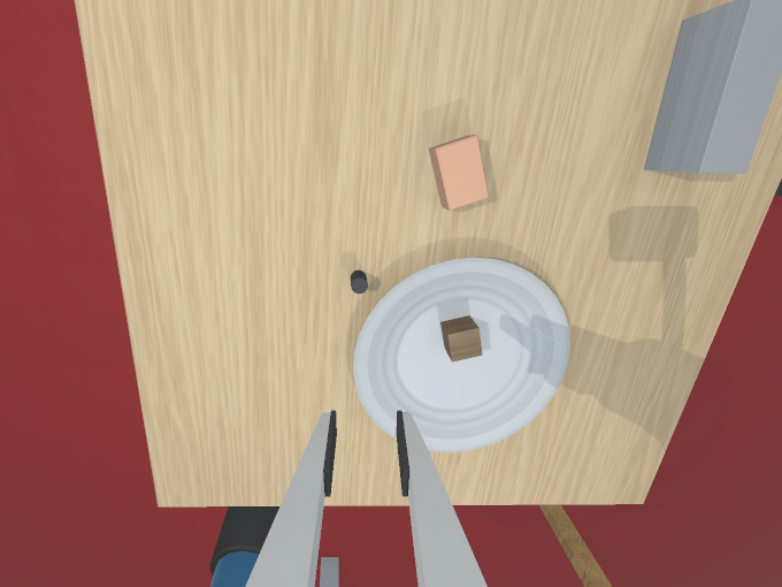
Is the separation between the block seen at (719, 89) and the tool tip below 16 cm? no
Where's the block seen at (459, 172) relative to you, gripper frame, all three ways in centimetres? No need to be exact. Leave out the unit. Use signs: + is right and up and forward. (8, 7, 26)
Robot self-check: advance 50 cm in gripper direction; still short of the plate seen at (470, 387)? no
Tell me the along-axis distance from the gripper's tips to the block seen at (461, 338). Give it in centimetres. No need to be exact. Leave out the unit. 25
Sideways, where's the plate compared to the fingertips in centimetres? No need to be exact. Leave out the unit. Positive means right. 13
I need to center on the block seen at (461, 338). Shift left or right? right
